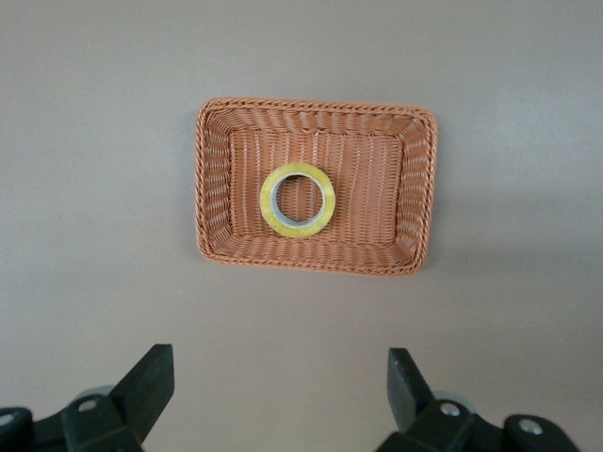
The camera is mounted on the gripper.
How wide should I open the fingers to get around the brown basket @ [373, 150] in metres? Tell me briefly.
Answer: The real width of the brown basket @ [373, 150] is roughly 0.244 m.
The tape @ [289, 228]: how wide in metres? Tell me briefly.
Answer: The breadth of the tape @ [289, 228] is about 0.110 m.
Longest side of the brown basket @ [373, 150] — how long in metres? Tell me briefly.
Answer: The longest measurement of the brown basket @ [373, 150] is around 0.344 m.
